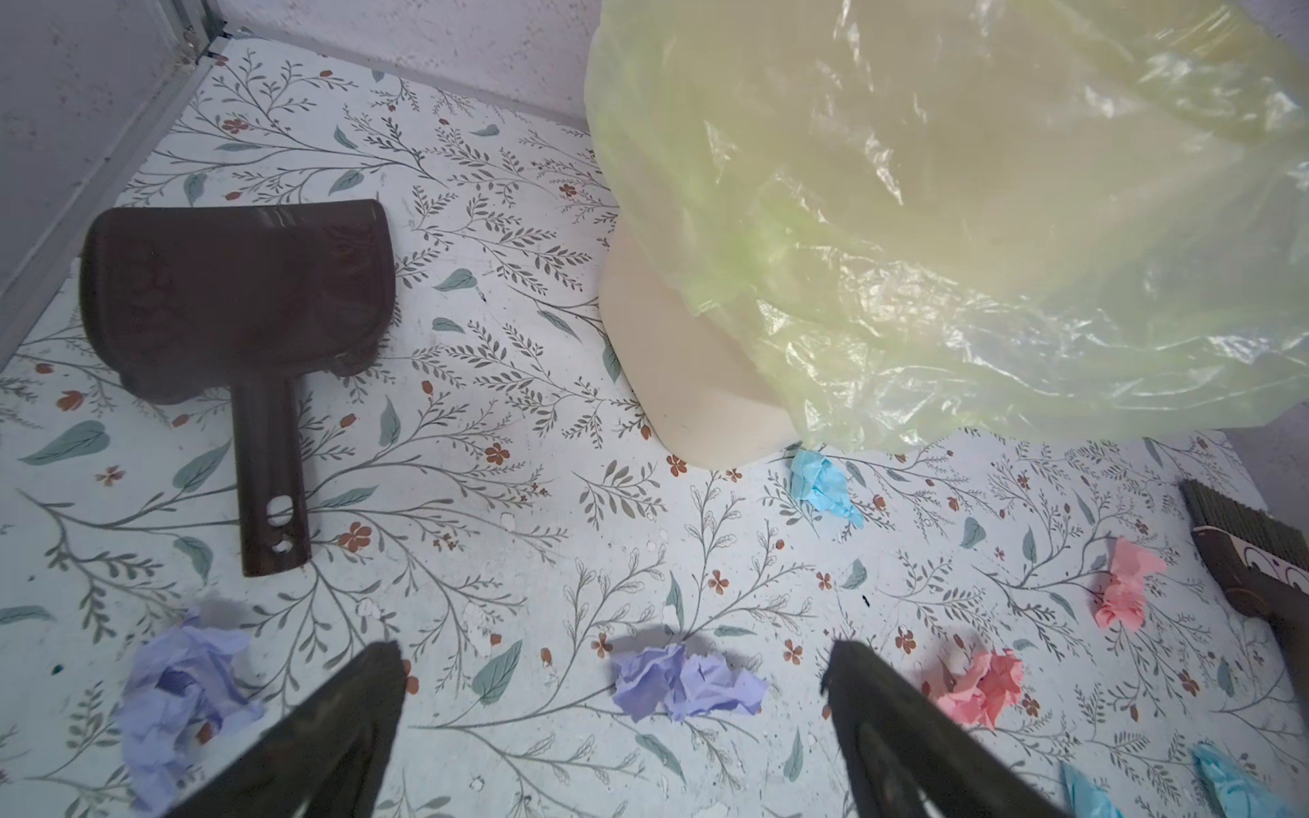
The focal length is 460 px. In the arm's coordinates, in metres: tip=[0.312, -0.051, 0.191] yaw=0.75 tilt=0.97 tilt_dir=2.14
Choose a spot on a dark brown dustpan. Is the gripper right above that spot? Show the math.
Dark brown dustpan: pixel (225, 296)
Spot straight below the gripper: (524, 666)
Error right in the picture ≈ -0.206 m
Error up in the picture ≈ 0.197 m
Picture right, in the arm's axes = (cos(yaw), sin(yaw)) = (cos(0.75), sin(0.75)) = (0.732, 0.682)
Picture up, in the arm's axes = (-sin(yaw), cos(yaw)) = (-0.682, 0.732)
Move = error right × picture right + error up × picture up = -0.206 × (0.732, 0.682) + 0.197 × (-0.682, 0.732) = (-0.285, 0.004) m
New position = tip + move = (0.312, -0.051) + (-0.285, 0.004) = (0.027, -0.047) m
Length of the move = √((-0.285)² + 0.004²) = 0.285 m
Lined up (within 0.02 m)? 0.285 ≥ 0.02, so no
